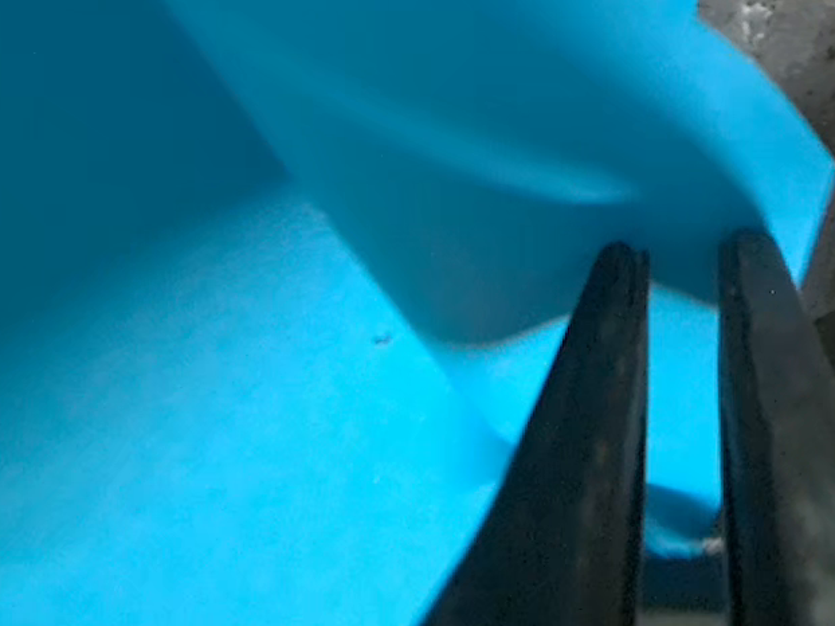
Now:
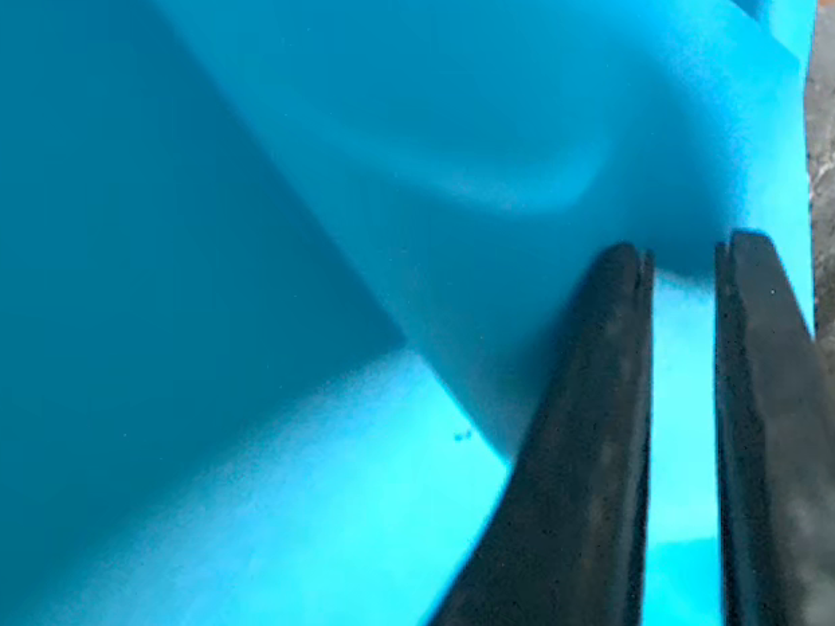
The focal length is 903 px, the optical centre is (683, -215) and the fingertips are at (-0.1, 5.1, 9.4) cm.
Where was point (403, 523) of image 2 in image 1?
[326, 421]
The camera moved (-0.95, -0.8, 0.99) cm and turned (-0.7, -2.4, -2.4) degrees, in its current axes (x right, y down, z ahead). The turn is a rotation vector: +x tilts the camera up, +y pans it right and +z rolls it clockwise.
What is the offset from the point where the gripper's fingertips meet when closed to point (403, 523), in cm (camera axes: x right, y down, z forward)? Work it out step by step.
In image 1: (326, 421)
Lens distortion: small
Without the rotation = (326, 421) rotated by (0.7, 2.4, 2.4) degrees = (347, 380)
Disparity in y = 380 - 523 = -143 px
Pixels from centre = 380 - (-215) = 595 px
Depth = (focal length · move down - pixels from centre · move ahead) / disparity = (903 · (-0.8) - 595 · 0.99) / (-143) = (-722.4 - 589.05) / (-143) = -1311.45 / (-143) = 9.2 cm
Right of the camera ≈ -2.9 cm
Down from the camera ≈ 7.0 cm
From the fingertips = (right, down, depth) - fingertips = (-2.9, 7.0, 9.2) - (-0.1, 5.1, 9.4) = (-2.8, 1.9, -0.2) cm
Would the fingertips close on that exact spot? maybe
